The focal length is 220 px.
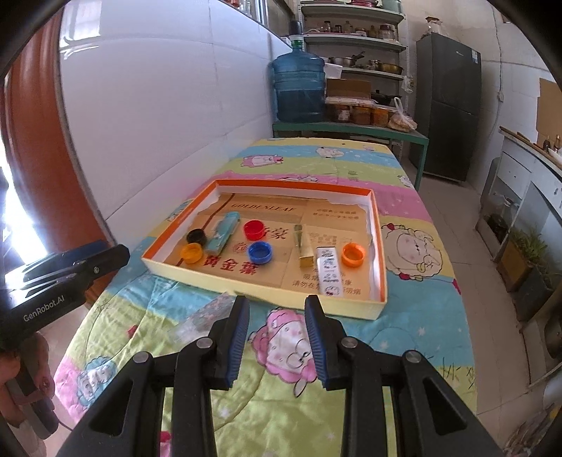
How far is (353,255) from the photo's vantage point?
0.264m

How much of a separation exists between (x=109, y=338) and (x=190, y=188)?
367 millimetres

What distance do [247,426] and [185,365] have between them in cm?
13.0

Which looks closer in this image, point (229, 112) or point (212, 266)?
point (212, 266)

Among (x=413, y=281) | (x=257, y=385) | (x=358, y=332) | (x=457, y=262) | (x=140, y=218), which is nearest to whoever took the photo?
(x=257, y=385)

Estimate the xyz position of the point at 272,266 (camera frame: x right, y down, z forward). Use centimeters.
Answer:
(-0.8, 2.6, 26.7)

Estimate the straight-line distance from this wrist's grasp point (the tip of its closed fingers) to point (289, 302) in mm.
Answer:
85

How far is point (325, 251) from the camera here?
0.261 m

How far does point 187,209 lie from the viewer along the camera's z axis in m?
0.337

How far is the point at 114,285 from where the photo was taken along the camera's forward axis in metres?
0.258

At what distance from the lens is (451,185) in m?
1.549

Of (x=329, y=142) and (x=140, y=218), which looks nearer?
(x=140, y=218)

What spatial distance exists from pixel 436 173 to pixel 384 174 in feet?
5.851

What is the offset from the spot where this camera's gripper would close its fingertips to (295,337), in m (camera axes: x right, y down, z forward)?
(0.015, 0.051, 0.065)

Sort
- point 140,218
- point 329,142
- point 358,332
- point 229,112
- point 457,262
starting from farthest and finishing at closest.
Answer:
point 457,262, point 329,142, point 229,112, point 140,218, point 358,332

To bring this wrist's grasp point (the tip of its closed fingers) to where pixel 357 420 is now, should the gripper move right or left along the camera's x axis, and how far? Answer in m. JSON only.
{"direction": "right", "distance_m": 0.020}

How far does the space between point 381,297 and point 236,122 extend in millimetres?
671

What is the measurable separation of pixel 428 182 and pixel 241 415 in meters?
2.143

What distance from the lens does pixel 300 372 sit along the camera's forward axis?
169 mm

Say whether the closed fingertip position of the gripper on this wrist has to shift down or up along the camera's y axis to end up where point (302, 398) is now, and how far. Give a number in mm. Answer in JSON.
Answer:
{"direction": "down", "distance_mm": 94}

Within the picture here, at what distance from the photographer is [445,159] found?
4.841 feet

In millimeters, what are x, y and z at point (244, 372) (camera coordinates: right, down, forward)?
(-31, 117, 172)

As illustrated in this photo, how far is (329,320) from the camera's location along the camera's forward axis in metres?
0.096

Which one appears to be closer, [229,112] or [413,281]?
[413,281]

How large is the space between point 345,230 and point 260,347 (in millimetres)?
202

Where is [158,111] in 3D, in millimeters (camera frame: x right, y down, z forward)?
(-232, -258, 308)

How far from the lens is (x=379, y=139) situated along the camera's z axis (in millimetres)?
1468
